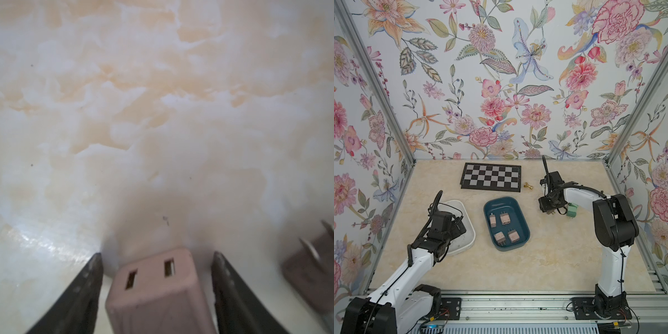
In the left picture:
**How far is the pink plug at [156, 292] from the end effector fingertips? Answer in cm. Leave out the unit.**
2.8

